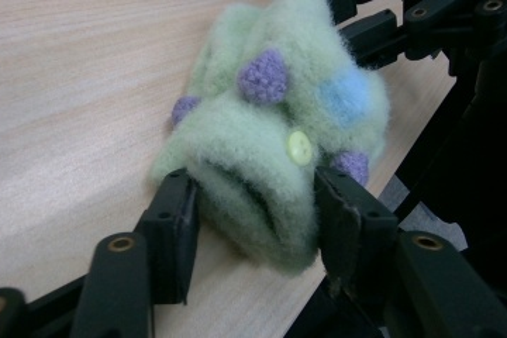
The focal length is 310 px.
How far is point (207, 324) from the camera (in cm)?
9.9
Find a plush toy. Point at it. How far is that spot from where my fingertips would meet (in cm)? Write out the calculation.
Where the fingertips would meet: at (258, 189), depth ≈ 11.4 cm
Plush toy: at (280, 109), depth ≈ 10.4 cm
Ahead = object depth − fingertip depth = 10.4 − 11.4 = -1.0 cm
Right of the fingertips ≈ 0.7 cm
Down from the fingertips ≈ -2.8 cm
Straight-line distance = √(ahead² + right² + down²) = √((-1.0)² + 0.7² + (-2.8)²) = 3.1 cm
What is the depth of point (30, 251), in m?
0.08
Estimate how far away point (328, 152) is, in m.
0.10
